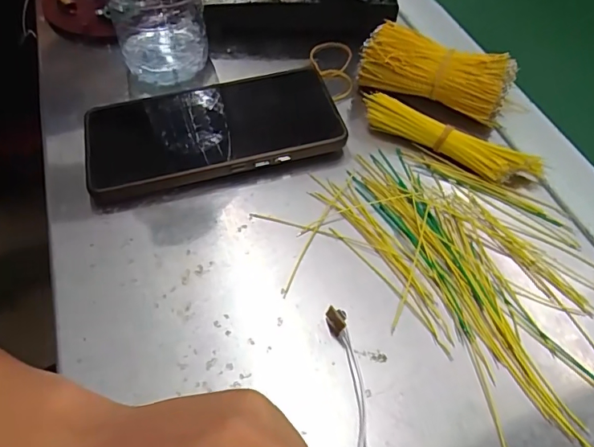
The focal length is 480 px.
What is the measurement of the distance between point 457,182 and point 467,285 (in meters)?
0.073

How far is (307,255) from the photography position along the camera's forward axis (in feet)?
0.880

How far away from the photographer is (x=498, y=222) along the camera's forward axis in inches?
11.11

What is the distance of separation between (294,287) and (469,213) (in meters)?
0.116

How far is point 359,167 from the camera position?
0.303m

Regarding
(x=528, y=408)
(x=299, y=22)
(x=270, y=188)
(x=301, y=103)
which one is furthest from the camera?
(x=301, y=103)

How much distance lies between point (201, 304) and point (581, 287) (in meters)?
0.204

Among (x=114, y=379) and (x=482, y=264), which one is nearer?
(x=114, y=379)

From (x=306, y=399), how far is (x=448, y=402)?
66 mm

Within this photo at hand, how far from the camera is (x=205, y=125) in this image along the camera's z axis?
1.502 ft

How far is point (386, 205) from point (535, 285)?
92 millimetres

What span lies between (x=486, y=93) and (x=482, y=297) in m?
0.141

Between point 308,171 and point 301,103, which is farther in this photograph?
point 301,103

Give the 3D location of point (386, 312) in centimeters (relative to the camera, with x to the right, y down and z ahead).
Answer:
(4.7, 4.6, 24.8)

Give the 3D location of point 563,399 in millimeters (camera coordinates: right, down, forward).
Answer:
(126, 83, 224)

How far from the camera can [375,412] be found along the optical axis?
0.218m

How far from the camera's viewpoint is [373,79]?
0.334m

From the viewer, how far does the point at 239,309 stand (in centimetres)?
24.8

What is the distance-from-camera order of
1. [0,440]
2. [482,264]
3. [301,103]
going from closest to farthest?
[0,440], [482,264], [301,103]

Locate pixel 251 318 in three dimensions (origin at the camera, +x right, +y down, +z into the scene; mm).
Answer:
(-23, 49, 245)

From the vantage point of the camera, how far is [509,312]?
0.247 m

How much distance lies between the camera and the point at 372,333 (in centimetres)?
24.0

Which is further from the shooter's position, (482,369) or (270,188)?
(270,188)
